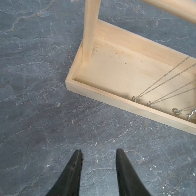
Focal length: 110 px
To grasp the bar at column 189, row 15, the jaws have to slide right.
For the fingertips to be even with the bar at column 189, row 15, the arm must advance 6.8 centimeters.
